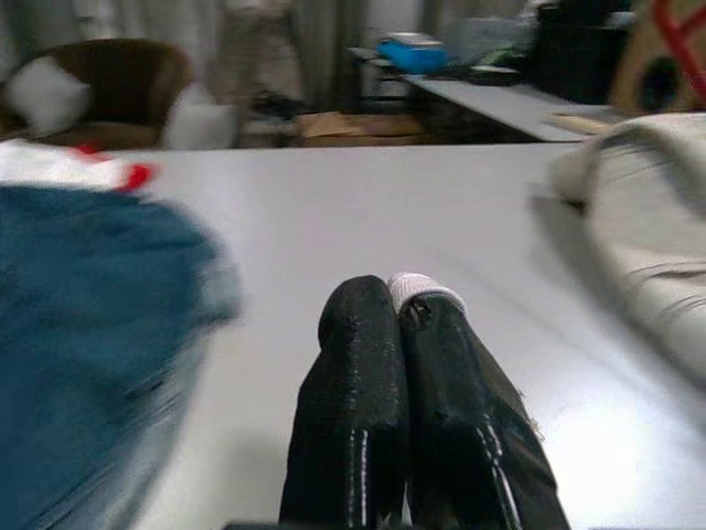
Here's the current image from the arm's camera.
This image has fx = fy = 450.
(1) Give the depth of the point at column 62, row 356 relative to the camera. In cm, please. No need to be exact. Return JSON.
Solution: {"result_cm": 26}
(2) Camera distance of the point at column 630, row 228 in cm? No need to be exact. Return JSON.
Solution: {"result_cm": 39}
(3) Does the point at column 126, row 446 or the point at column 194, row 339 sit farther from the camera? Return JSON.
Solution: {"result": "point at column 194, row 339"}
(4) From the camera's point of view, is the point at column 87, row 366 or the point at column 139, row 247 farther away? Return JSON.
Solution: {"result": "point at column 139, row 247"}
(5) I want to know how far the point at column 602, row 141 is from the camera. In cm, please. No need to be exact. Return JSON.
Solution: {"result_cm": 44}
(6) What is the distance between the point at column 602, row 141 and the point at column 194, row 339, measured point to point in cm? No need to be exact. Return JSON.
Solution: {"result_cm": 41}
